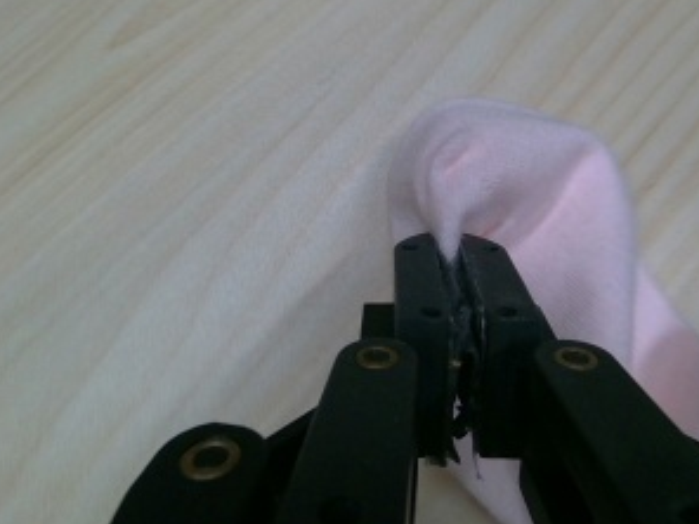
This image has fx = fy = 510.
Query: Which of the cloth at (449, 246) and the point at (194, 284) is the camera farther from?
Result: point at (194, 284)
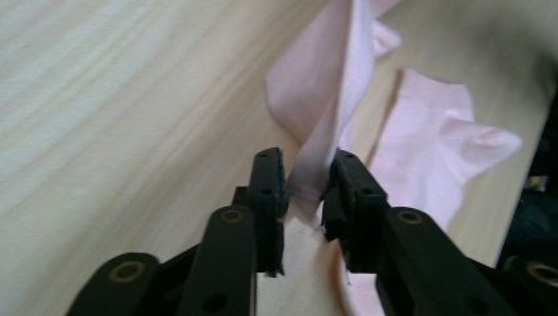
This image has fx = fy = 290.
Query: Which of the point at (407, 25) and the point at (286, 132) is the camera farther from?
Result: point at (407, 25)
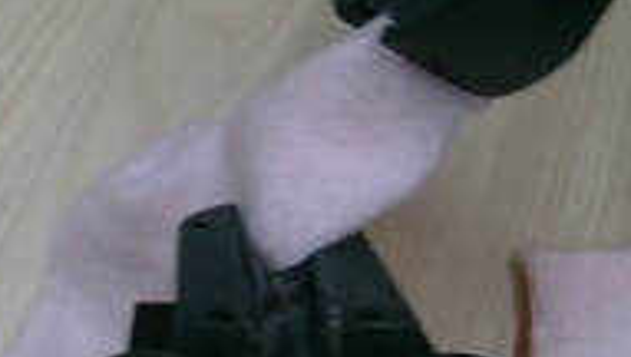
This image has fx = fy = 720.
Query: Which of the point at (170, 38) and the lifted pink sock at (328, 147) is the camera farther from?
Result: point at (170, 38)
